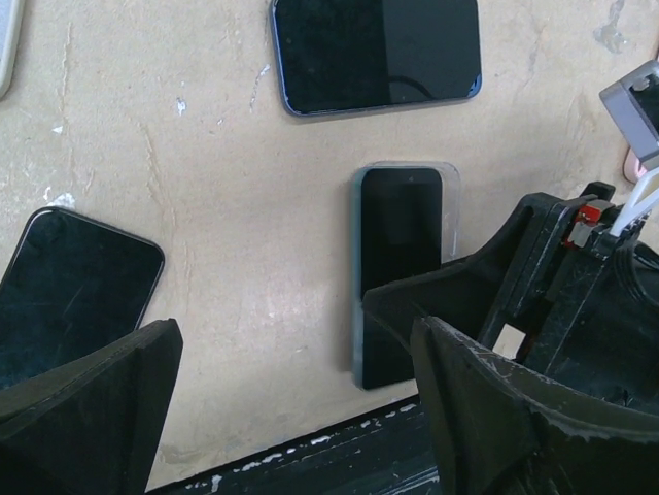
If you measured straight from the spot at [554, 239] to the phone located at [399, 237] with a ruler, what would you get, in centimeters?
13.2
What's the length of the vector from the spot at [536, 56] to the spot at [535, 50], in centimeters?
0.5
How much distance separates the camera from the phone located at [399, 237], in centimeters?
29.8
